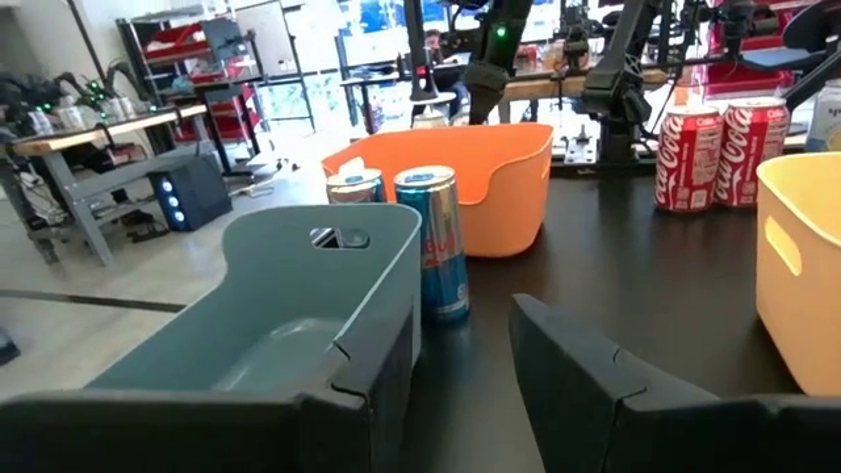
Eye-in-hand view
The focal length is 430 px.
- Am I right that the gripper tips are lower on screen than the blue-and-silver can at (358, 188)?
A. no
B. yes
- B
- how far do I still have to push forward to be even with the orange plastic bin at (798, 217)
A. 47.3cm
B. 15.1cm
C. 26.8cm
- B
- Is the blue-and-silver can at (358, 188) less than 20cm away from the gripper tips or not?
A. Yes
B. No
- B
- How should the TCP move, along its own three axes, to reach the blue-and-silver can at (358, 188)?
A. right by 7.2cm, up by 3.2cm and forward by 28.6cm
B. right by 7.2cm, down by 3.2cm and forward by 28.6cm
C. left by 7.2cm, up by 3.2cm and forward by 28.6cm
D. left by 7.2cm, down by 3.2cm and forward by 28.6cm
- D
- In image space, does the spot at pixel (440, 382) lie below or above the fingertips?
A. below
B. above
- A
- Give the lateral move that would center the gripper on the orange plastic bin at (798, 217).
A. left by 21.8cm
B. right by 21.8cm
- B
